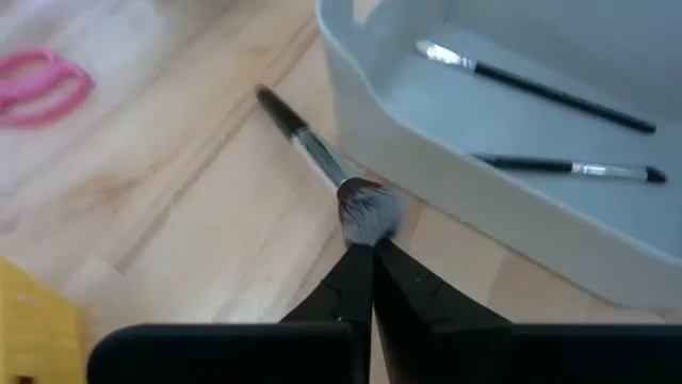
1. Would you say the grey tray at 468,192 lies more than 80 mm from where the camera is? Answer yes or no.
yes
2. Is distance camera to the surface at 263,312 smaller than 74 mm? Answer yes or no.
no
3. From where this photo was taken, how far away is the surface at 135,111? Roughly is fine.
The camera is 202 mm from the surface at 135,111.
